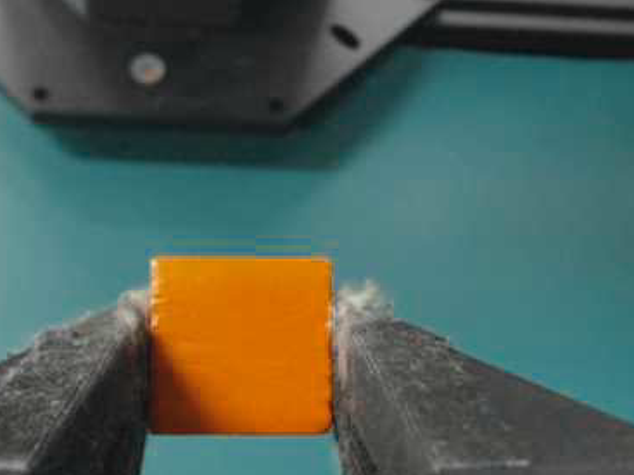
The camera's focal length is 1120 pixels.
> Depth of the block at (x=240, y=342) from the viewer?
6.1in
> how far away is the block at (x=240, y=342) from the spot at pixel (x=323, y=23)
8.8in
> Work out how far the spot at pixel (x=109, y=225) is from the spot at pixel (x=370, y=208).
3.3in
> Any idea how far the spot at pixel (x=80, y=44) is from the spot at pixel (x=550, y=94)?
6.3in
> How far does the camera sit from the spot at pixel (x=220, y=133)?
14.4in
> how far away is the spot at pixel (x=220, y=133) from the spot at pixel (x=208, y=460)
4.4in
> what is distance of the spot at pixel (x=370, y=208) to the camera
14.2in
